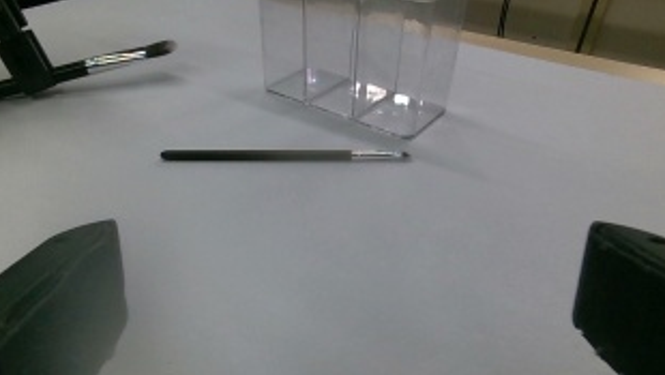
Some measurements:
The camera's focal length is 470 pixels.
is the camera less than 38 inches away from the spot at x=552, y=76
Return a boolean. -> true
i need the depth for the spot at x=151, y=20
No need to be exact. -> 20 inches
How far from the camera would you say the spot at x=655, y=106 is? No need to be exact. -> 14 inches
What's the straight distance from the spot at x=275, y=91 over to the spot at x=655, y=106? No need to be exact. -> 11 inches
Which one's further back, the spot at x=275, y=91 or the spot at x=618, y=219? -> the spot at x=275, y=91
